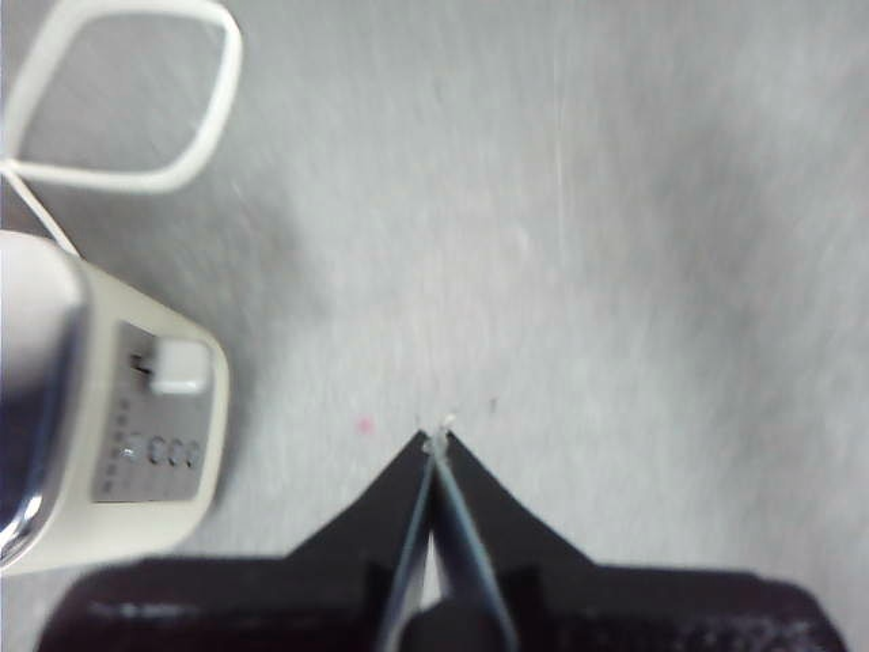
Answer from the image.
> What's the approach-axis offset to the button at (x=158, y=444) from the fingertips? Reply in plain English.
In the pointing direction, the distance still to close between the jaws and the button at (x=158, y=444) is 153 millimetres.
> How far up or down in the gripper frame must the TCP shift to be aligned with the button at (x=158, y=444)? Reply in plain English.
For the arm to point straight at the button at (x=158, y=444), its up/down shift in the gripper's own frame is 97 millimetres down.
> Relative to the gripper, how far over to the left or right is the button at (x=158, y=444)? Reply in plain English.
Measured sideways from the fingers, the position of the button at (x=158, y=444) is 145 millimetres left.
